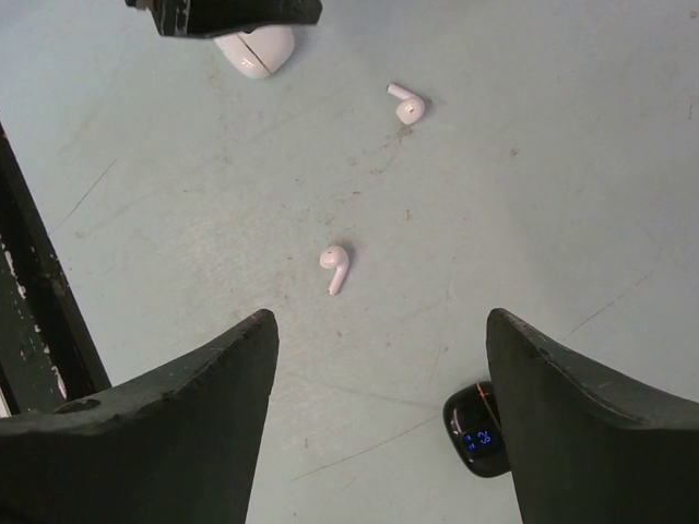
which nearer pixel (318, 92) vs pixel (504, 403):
pixel (504, 403)
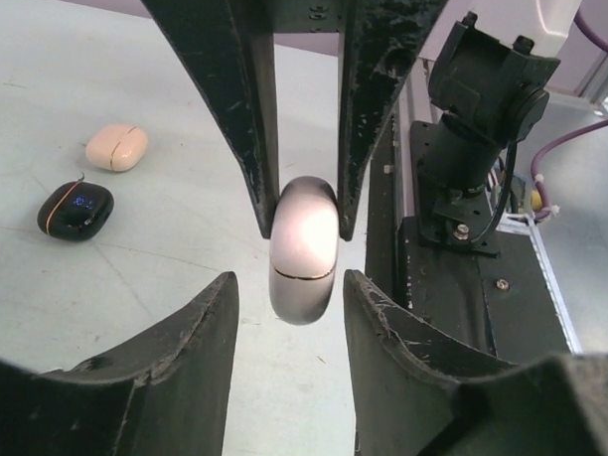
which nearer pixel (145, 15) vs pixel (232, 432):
pixel (232, 432)
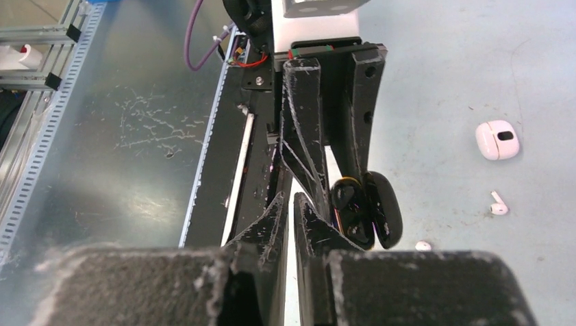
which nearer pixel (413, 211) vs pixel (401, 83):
pixel (413, 211)
